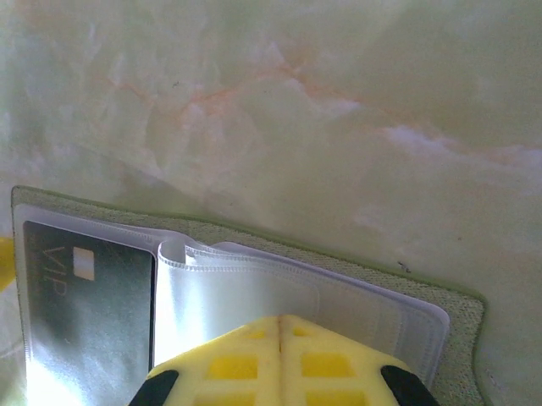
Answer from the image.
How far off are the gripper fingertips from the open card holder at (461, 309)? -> approx 47 mm
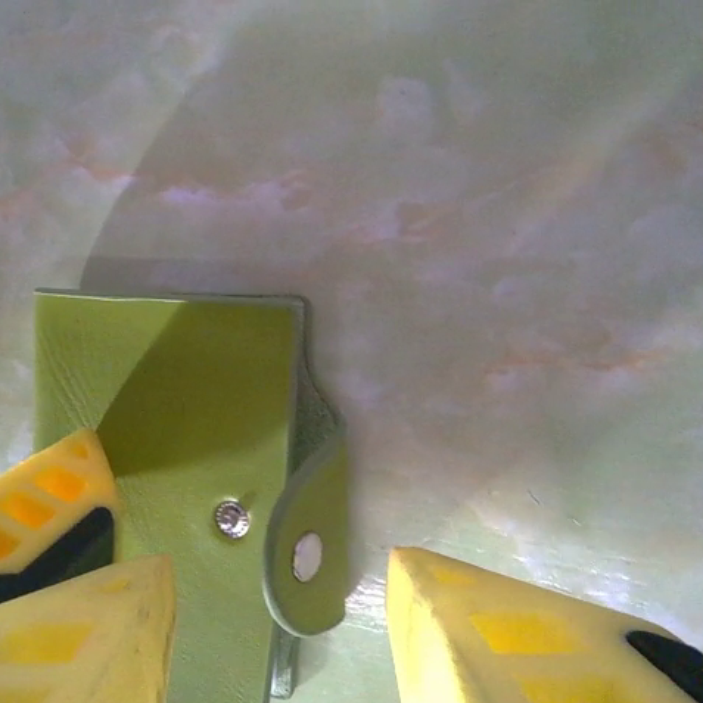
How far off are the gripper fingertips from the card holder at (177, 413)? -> approx 57 mm
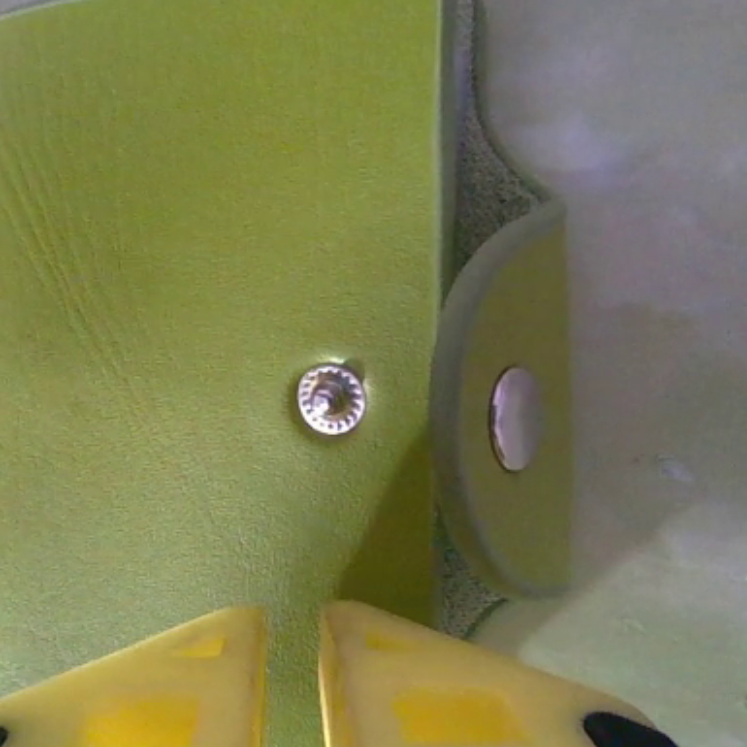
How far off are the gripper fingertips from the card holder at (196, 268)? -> approx 48 mm
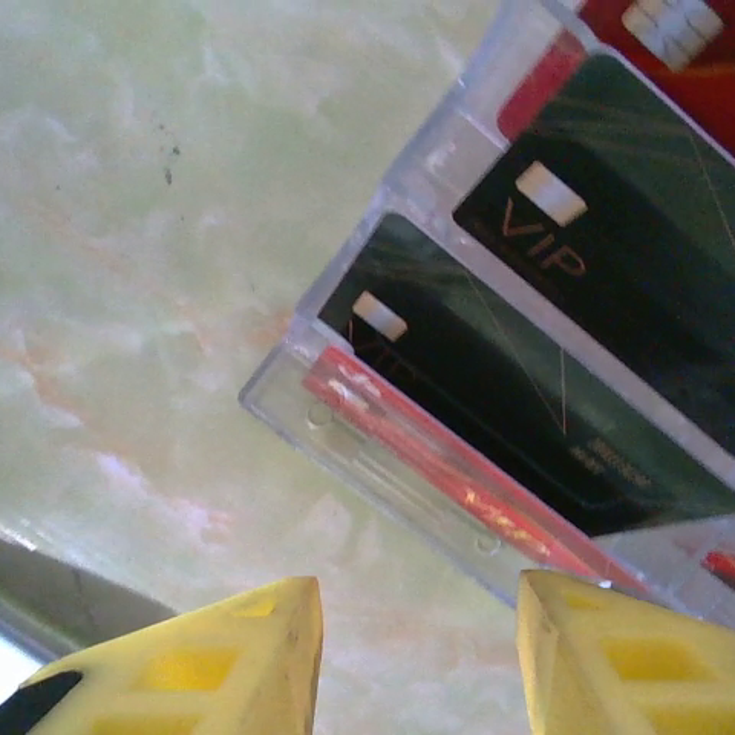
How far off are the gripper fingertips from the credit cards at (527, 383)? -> approx 45 mm
